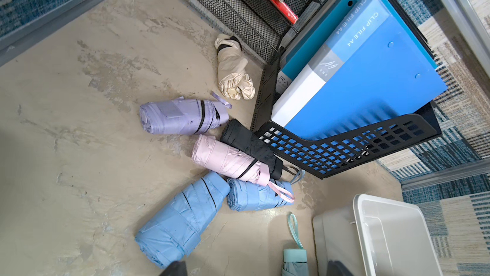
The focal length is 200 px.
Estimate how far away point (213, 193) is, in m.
0.346
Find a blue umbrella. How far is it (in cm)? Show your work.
Position in the image: (168, 238)
Opposite edges: (169, 201), (200, 234)
Size in pixels = sqrt((200 - 169)**2 + (234 - 201)**2) = 45 px
True size ~ 6.7 cm
Depth = focal length * true size / size in pixels = 200 * 6.7 / 45 = 29.8 cm
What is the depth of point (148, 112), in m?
0.324
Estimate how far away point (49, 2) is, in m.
0.342
